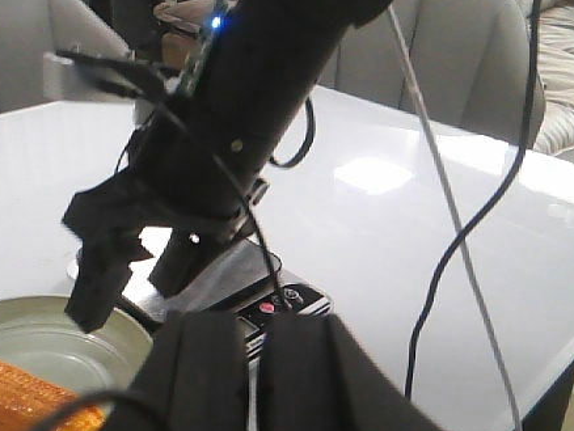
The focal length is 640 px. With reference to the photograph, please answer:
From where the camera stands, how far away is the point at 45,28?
3.969ft

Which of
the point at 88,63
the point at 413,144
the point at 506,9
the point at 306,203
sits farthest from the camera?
the point at 506,9

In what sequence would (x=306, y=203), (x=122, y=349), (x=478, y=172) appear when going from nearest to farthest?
(x=122, y=349) → (x=306, y=203) → (x=478, y=172)

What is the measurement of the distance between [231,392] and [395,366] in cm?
44.2

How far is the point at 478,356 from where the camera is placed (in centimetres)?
52.9

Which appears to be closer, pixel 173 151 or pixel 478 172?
pixel 173 151

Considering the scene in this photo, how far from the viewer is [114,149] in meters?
0.835

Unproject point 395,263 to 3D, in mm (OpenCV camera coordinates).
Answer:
(106, 48, 640)

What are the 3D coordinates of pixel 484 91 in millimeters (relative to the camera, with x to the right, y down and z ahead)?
(358, -227, 1193)

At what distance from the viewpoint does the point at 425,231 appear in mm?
699

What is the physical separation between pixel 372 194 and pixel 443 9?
1.913 feet

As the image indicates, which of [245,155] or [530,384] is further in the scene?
[530,384]

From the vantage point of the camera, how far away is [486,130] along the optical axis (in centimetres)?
120.8

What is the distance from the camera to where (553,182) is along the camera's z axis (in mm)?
822

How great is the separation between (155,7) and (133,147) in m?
1.889

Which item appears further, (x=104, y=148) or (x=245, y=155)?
(x=104, y=148)

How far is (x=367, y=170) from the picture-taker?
0.823 meters

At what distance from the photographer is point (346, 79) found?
125.8cm

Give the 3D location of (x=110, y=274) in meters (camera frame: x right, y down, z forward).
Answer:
(-0.096, 0.032, 0.346)

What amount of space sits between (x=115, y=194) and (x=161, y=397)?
0.255 metres

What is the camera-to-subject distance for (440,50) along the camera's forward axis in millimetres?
1215

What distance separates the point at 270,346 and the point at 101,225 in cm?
23.9

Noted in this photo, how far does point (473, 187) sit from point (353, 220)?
182mm
